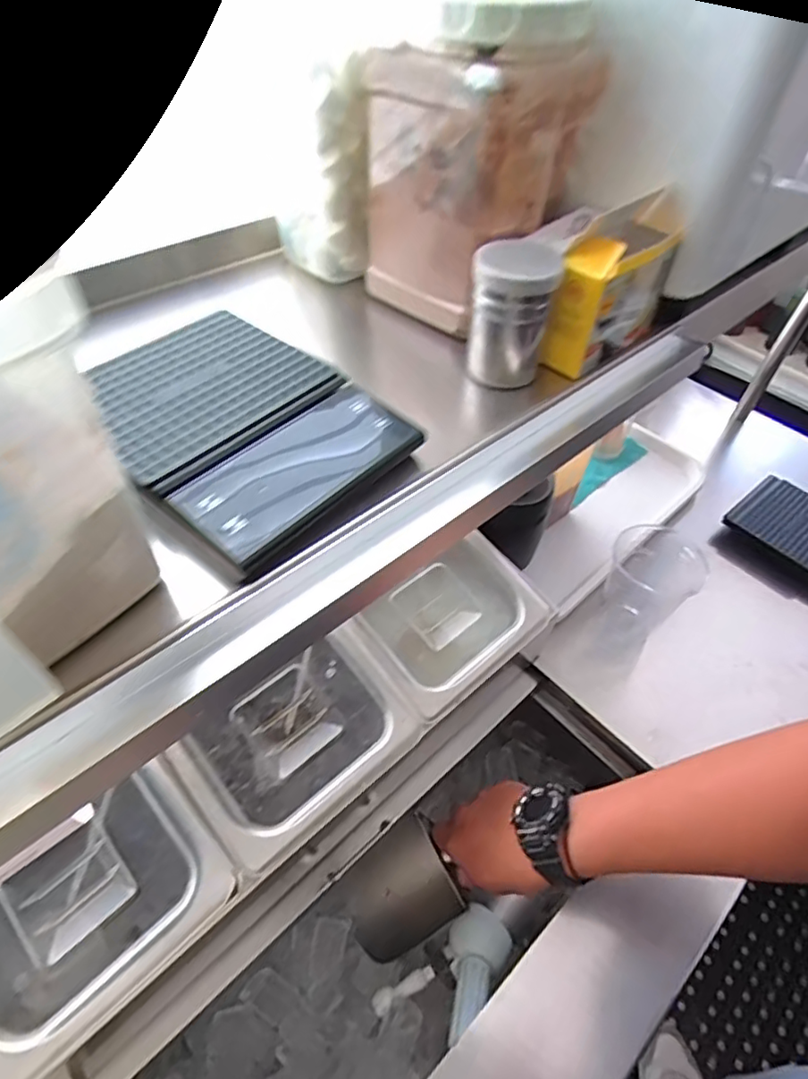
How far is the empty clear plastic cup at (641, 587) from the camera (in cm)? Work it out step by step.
Edges: (677, 532), (591, 655)
Real size: about 17.2 cm
Apparent size = sqrt((677 - 591)^2 + (655 - 532)^2) = 150 px
Focal length: about 580 px
Depth = focal length * real size / apparent size = 580 * 17.2 / 150 = 66.5 cm
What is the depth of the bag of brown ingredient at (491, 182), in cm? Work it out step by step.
Edges: (461, 54), (461, 338)
Real size: about 19.8 cm
Apparent size = 338 - 54 = 284 px
Depth = focal length * real size / apparent size = 580 * 19.8 / 284 = 40.4 cm
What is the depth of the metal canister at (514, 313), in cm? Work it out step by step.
Edges: (517, 238), (507, 390)
Real size: about 9.8 cm
Apparent size = sqrt((517 - 507)^2 + (390 - 238)^2) = 152 px
Depth = focal length * real size / apparent size = 580 * 9.8 / 152 = 37.4 cm
